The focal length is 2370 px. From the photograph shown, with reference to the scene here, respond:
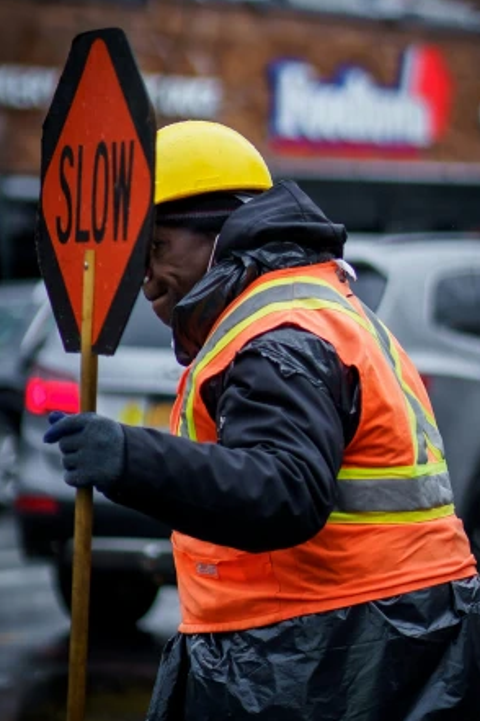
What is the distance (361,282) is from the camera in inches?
398

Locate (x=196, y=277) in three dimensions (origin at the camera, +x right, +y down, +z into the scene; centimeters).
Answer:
(-7, -14, 393)

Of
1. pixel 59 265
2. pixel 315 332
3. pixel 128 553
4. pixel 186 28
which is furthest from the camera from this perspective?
pixel 186 28

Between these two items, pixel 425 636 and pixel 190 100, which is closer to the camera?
pixel 425 636

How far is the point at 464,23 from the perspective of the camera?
111ft

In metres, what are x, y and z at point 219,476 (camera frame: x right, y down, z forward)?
(-0.03, 0.16, 3.35)

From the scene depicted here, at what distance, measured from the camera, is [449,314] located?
1028cm

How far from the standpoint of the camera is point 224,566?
3.64 m

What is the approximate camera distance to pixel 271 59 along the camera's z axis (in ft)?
95.7

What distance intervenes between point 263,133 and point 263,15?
1.48 m

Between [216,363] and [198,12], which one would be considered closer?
[216,363]

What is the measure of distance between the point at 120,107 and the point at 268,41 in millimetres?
25362

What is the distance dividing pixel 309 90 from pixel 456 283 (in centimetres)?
1951

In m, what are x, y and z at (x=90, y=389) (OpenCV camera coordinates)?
(-0.24, 0.05, 3.89)

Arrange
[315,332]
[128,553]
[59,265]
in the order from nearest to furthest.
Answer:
[315,332]
[59,265]
[128,553]

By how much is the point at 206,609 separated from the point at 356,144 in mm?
26872

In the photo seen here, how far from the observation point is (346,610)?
3591mm

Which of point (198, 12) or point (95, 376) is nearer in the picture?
point (95, 376)

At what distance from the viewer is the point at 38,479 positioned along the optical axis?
10768 millimetres

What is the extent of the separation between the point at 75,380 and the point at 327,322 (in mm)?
6997

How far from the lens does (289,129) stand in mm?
29413

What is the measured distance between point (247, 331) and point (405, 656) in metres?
0.55

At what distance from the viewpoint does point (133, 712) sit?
8.82m
